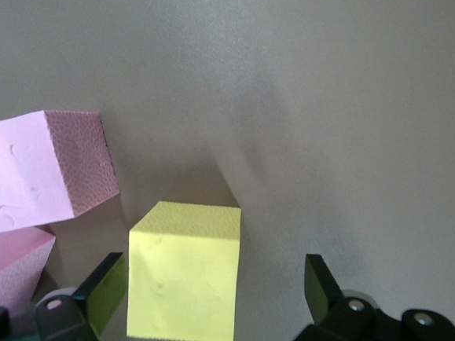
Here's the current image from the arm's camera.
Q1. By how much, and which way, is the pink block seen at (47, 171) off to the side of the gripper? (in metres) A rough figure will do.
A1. left 0.09

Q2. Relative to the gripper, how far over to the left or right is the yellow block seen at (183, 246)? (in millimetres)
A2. left 17

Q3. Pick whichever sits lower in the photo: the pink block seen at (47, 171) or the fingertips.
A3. the fingertips

